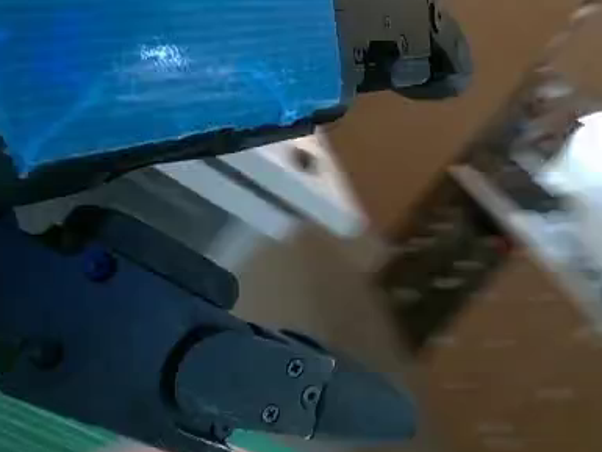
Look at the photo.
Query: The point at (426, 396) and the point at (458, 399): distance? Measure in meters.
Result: Roughly 0.19 m
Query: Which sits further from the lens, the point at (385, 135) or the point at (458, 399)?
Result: The point at (385, 135)
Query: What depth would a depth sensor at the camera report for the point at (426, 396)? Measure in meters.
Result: Roughly 2.54 m
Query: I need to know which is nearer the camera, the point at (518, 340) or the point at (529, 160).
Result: The point at (518, 340)
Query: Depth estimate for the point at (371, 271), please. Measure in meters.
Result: Roughly 3.52 m
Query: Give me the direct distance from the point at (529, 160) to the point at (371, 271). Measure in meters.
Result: Roughly 1.09 m
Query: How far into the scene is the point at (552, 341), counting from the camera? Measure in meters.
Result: Roughly 2.18 m
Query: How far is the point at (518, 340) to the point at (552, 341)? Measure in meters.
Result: Roughly 0.16 m
